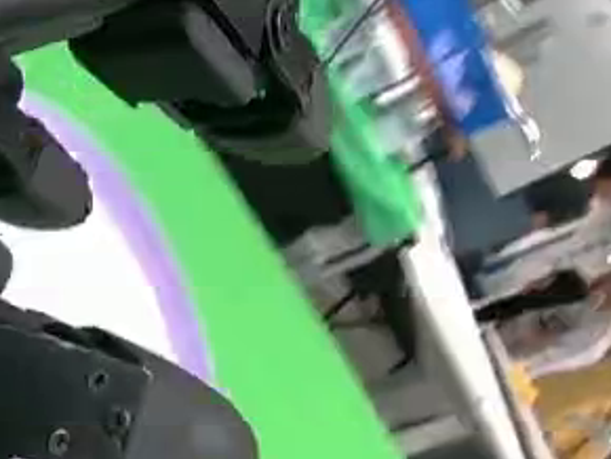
The z-distance from the camera to the spot at pixel (582, 413) is 2.73 m.
From the camera, the spot at pixel (584, 264) is more distant than the plate seen at (119, 295) by 5.50 m.
Measured from the camera, the spot at pixel (110, 165) is 0.39 m away.
The z-distance from the camera to the spot at pixel (544, 266) is 5.89 m.
